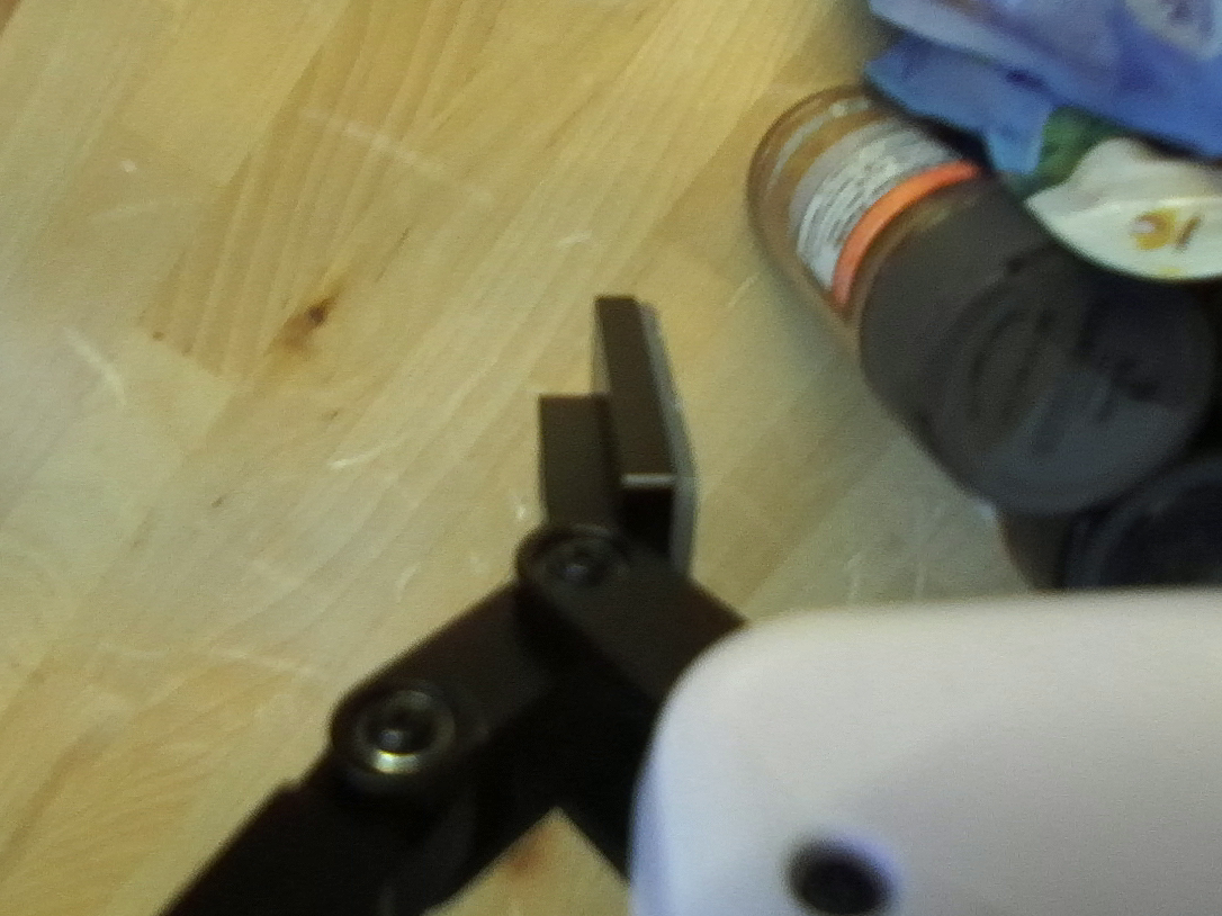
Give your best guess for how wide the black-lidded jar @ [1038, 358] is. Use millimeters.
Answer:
34
